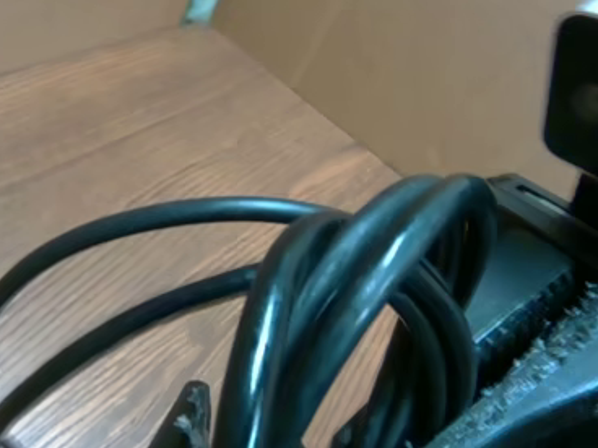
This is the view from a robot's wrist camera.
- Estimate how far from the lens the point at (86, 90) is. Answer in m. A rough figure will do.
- 0.72 m
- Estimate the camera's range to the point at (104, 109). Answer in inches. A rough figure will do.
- 28 in
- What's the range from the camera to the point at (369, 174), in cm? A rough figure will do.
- 92 cm
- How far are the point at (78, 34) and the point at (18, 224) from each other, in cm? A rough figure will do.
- 34 cm
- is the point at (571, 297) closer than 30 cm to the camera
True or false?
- true
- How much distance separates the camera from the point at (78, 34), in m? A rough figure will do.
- 0.73 m
